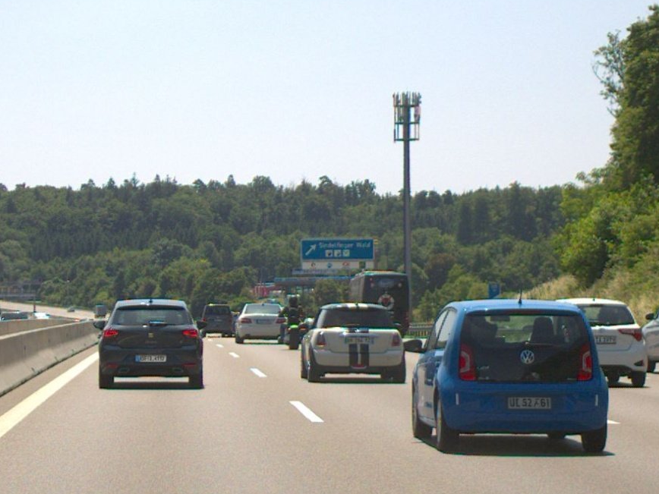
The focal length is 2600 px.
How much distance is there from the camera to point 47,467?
2226 cm

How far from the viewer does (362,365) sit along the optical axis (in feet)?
144

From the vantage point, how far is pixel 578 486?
2081 centimetres

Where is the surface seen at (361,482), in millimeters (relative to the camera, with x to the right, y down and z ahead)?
(255, 1868, 20745)

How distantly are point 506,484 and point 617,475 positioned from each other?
4.26ft

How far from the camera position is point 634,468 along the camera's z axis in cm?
2271

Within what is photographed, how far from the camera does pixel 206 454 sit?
80.3 ft

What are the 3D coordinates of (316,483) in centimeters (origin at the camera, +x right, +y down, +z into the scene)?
(-10, 186, 2051)

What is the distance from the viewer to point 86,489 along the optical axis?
2004 centimetres

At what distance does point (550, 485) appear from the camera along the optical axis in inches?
811

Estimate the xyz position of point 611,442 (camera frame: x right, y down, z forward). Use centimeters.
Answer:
(256, 176, 2378)

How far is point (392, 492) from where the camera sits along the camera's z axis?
19900 millimetres

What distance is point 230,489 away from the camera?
2013 cm
